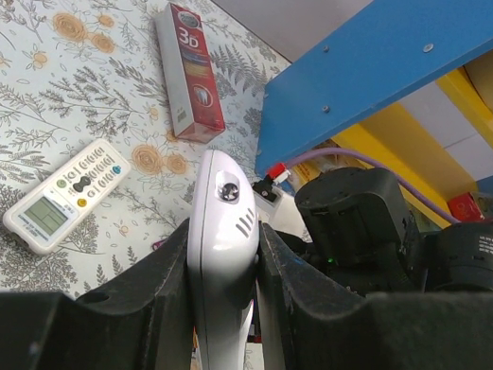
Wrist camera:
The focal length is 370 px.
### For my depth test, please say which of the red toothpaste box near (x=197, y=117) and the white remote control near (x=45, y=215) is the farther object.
The red toothpaste box.

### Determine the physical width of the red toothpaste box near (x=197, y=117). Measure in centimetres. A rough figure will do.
Roughly 7 centimeters.

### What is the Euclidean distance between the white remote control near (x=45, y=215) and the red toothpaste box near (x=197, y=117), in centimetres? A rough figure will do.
Roughly 21 centimeters.

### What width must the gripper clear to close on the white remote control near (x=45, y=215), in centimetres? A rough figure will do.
Roughly 5 centimeters.

